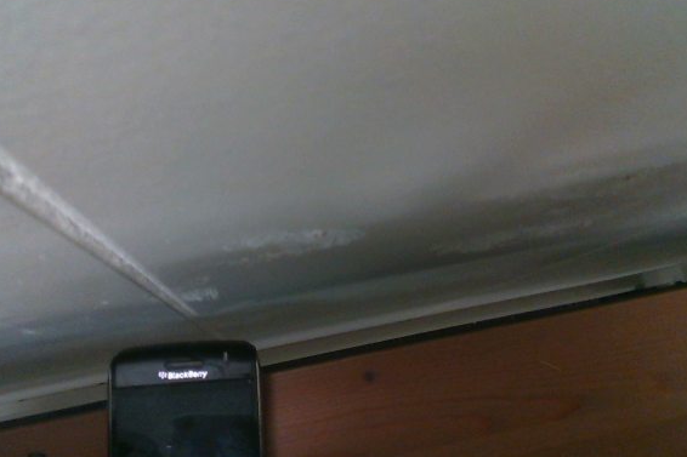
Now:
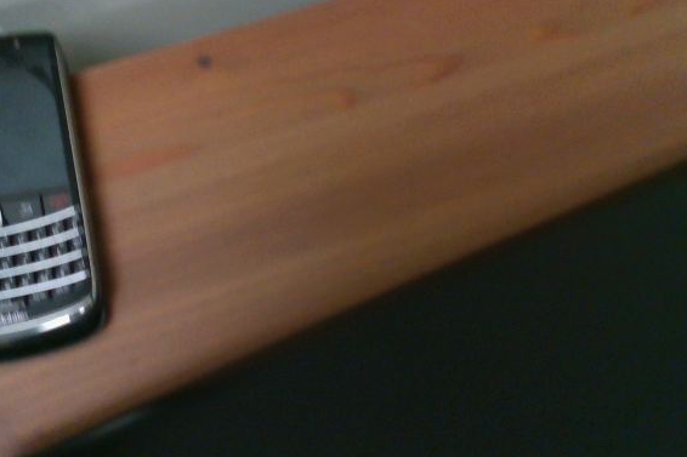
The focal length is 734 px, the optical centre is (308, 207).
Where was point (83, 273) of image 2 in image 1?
out of view
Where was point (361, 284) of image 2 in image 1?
out of view
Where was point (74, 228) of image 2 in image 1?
out of view
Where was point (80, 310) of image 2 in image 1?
out of view
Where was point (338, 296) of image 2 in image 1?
out of view
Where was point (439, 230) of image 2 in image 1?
out of view
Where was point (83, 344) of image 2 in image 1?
out of view
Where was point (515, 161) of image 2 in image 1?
out of view
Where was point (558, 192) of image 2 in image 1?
out of view
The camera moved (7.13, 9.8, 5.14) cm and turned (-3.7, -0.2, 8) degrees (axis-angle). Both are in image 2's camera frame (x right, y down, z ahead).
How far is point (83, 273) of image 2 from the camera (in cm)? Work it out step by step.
Match in image 1: out of view, so can't triangulate
Estimated depth ≈ 23.8 cm
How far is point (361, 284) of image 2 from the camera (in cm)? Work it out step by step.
Match in image 1: out of view, so can't triangulate
Estimated depth ≈ 25.4 cm
